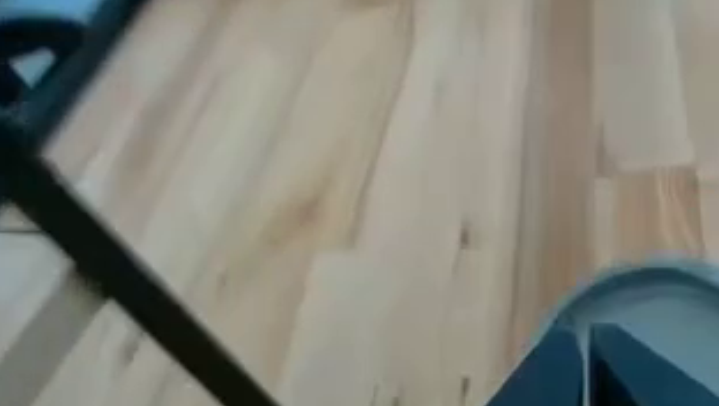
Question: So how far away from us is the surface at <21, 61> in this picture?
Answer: 23.8 in

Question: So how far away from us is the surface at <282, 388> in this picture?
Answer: 12.2 in

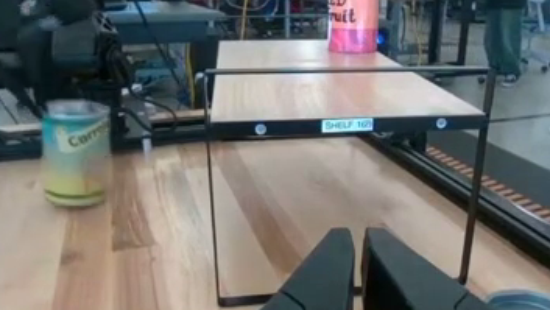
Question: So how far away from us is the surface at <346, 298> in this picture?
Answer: 2.8 in

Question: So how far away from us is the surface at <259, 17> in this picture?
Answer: 155.2 in

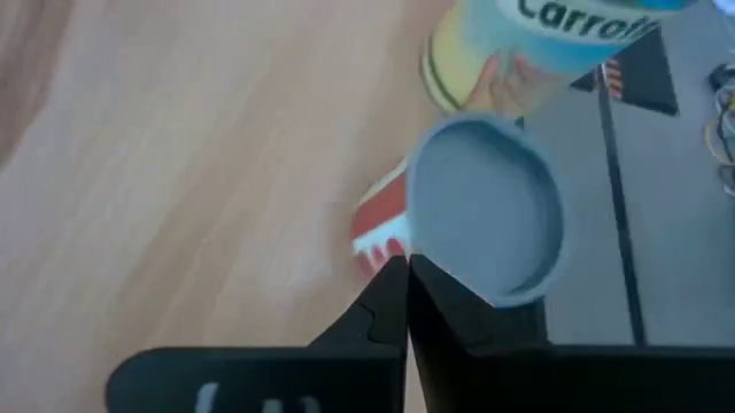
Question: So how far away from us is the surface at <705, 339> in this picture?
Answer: 59.9 in

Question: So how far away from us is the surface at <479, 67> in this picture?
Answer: 6.5 in

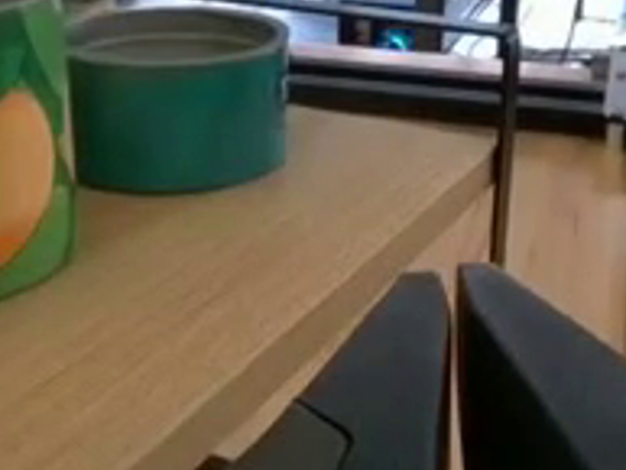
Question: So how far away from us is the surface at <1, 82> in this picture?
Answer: 7.6 in

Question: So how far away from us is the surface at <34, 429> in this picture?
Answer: 6.6 in

